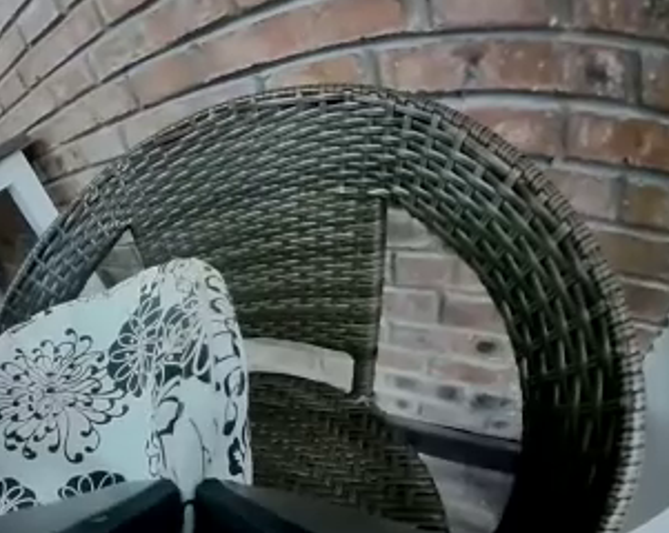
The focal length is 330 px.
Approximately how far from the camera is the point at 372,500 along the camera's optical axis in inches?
11.26

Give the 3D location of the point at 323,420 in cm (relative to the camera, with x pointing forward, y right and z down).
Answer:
(36.1, -0.5, 17.0)

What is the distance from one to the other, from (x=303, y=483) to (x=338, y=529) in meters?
0.281

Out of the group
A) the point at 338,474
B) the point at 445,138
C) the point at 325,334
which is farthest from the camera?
the point at 325,334

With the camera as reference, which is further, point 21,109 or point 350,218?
point 21,109

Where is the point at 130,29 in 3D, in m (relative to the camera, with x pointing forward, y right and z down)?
(0.337, -0.225, -0.316)

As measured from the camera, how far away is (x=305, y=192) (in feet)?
1.047

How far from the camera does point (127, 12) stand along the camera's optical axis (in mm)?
322

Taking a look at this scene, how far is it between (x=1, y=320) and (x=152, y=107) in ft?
1.146

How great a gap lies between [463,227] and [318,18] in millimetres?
241

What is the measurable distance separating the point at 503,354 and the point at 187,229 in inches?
18.01

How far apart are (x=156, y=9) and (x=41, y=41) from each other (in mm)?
243

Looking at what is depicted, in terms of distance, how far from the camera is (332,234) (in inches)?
12.78

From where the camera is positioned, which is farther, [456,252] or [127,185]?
[127,185]

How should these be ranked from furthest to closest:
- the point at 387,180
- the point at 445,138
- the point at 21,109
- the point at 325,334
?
the point at 21,109 > the point at 325,334 > the point at 387,180 > the point at 445,138

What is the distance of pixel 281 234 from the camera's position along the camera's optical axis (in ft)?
1.115

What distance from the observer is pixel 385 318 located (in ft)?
1.711

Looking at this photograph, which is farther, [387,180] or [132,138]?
[132,138]

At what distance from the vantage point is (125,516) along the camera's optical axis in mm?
58

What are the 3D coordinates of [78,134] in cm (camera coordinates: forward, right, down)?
(45.3, -41.1, -25.0)

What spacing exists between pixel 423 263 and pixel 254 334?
9.00 inches

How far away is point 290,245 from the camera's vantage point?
1.121 feet

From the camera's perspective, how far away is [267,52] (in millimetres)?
339
